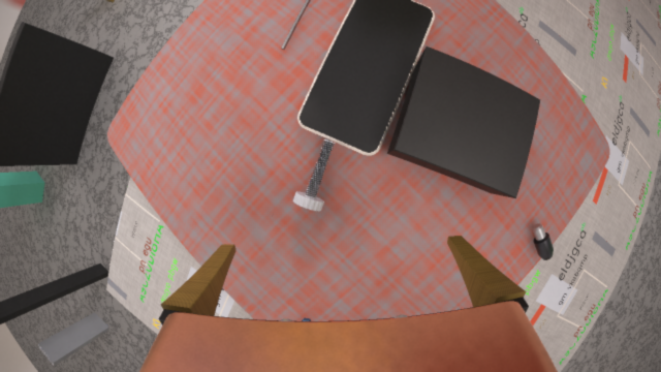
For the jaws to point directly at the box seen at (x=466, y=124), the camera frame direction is up.
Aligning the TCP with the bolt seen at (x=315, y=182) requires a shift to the left.
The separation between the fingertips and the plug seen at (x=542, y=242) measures 20.2 cm.
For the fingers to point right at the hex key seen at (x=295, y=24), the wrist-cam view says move up.
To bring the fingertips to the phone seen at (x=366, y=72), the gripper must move 2.2 cm to the right, 7.5 cm up and 12.9 cm forward.
